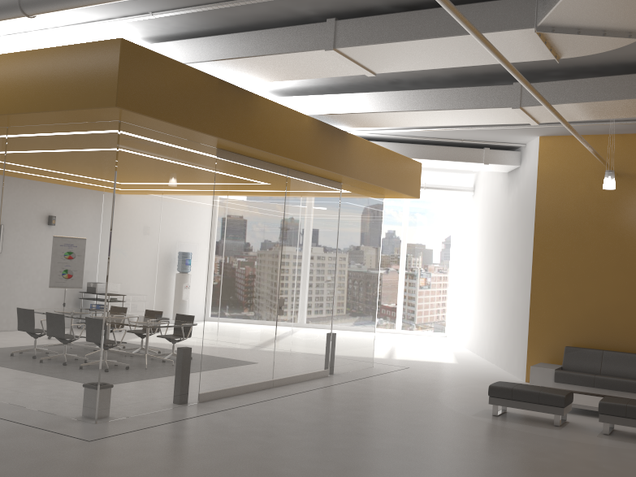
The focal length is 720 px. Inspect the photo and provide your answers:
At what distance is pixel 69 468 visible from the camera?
241 inches

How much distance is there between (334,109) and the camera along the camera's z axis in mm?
10379

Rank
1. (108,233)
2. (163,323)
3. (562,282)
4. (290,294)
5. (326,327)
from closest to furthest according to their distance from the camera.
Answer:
(108,233)
(163,323)
(290,294)
(326,327)
(562,282)

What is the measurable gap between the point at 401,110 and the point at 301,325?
3.74 meters

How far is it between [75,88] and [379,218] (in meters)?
7.30

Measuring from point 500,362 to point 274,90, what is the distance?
7565 millimetres

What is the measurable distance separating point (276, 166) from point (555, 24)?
5.09 meters

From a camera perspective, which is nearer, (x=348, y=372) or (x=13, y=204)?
(x=13, y=204)

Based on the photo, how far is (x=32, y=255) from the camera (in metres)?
8.40

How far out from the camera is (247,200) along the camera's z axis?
32.7 feet

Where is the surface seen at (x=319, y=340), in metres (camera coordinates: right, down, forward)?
(0.03, 1.67, 11.88)

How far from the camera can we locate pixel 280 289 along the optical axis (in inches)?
425

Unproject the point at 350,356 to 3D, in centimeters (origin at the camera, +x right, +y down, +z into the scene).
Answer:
(58, 210, 1285)

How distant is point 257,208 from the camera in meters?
10.2

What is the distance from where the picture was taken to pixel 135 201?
8.11 meters

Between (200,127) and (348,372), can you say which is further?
(348,372)

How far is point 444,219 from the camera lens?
21260mm

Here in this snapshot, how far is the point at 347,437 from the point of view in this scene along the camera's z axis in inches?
311

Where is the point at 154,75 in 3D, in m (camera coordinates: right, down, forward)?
(-1.72, -1.72, 7.59)

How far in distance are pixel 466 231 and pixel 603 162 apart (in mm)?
8066

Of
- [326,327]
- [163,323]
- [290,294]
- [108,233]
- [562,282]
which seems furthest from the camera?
[562,282]

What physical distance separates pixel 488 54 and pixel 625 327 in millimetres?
6998

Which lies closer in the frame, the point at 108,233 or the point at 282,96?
the point at 108,233
